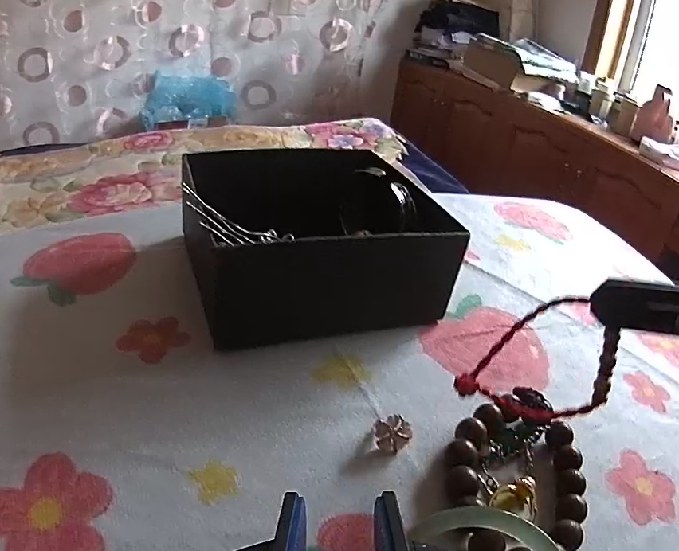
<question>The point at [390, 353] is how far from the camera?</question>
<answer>24.0cm.</answer>
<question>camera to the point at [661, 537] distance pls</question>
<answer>16.0cm.</answer>
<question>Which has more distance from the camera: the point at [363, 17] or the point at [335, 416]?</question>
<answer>The point at [363, 17].</answer>
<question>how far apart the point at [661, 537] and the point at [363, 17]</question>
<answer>225.2cm.</answer>
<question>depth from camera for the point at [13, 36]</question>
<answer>144.4cm.</answer>
